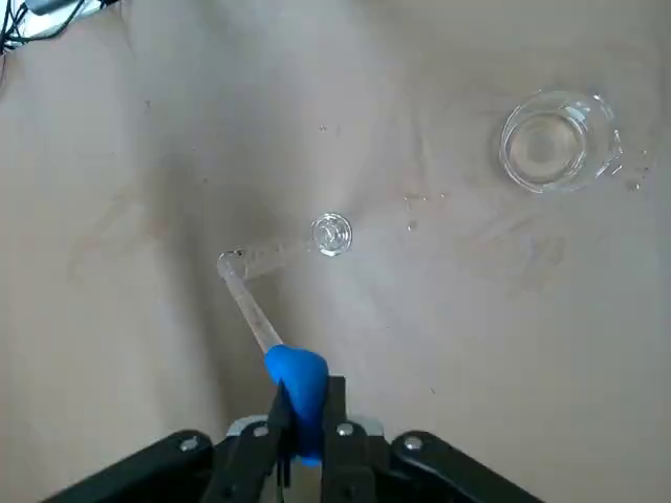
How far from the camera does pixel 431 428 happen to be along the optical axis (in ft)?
1.86

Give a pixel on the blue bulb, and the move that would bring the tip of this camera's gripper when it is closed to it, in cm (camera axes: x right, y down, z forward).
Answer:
[296,375], offset (-0.5, -1.4, -2.0)

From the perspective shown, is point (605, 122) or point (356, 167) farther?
point (356, 167)

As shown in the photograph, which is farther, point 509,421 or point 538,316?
point 509,421

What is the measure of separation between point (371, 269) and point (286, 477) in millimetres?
447

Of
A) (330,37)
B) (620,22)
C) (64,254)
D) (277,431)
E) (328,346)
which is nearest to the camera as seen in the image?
(277,431)

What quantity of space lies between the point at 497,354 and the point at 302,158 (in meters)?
0.37

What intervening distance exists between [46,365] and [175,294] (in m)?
0.40

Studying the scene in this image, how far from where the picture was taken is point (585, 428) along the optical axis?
497 millimetres

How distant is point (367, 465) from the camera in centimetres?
9.1

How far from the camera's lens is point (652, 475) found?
0.48m

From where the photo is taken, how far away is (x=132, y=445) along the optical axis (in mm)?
790

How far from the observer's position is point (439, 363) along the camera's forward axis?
1.796 feet

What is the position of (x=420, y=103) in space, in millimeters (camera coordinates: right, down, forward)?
(104, -186, 500)

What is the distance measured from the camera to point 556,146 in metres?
0.46

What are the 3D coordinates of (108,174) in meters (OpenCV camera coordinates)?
(-0.394, -0.136, 0.696)

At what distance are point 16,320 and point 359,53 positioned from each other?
87.8cm

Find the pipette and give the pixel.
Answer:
[254,315]

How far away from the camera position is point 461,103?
484mm
